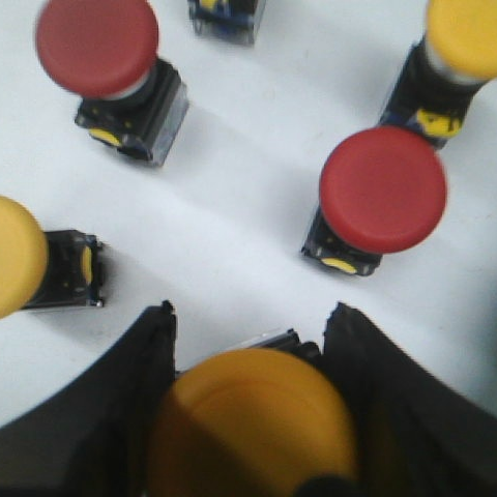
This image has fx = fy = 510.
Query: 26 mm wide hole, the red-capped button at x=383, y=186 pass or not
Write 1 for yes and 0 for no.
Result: 0
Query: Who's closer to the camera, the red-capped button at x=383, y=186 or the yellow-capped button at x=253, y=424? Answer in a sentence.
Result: In the comparison between the red-capped button at x=383, y=186 and the yellow-capped button at x=253, y=424, the closer to the camera is the yellow-capped button.
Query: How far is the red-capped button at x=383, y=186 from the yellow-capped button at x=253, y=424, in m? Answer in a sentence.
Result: The red-capped button at x=383, y=186 and the yellow-capped button at x=253, y=424 sit about 0.084 m from each other.
